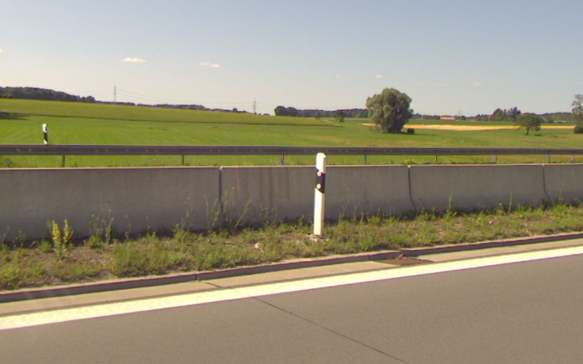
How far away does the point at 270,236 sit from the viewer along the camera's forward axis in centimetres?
795

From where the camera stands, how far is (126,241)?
23.2ft

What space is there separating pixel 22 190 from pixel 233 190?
278 centimetres

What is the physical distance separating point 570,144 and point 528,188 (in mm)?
23809

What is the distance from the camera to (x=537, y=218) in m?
10.6

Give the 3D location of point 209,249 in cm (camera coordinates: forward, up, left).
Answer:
(712, -72, 91)

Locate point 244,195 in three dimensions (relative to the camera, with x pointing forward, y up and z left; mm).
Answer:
(8748, -170, 649)

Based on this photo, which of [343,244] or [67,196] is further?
[343,244]

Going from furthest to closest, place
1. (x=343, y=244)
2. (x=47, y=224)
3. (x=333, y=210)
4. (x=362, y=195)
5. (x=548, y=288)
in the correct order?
(x=362, y=195) → (x=333, y=210) → (x=343, y=244) → (x=47, y=224) → (x=548, y=288)

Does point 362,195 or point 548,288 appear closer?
point 548,288

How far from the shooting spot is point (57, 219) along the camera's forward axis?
714 cm

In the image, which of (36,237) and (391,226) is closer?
(36,237)

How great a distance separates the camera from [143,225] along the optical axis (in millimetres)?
7699

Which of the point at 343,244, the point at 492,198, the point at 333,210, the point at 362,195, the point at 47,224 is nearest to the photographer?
the point at 47,224

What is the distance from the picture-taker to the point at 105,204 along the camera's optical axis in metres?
7.57

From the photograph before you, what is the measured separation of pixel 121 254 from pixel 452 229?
4.98 m

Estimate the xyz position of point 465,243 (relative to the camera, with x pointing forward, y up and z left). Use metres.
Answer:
(9.31, -0.80, -2.37)

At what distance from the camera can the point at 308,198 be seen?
8.43 meters

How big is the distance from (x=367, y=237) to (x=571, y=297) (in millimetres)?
2742

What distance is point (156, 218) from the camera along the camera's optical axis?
7903 millimetres

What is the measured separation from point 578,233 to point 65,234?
7.73 m

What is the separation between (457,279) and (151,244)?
3.21 meters

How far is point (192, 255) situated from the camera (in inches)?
274
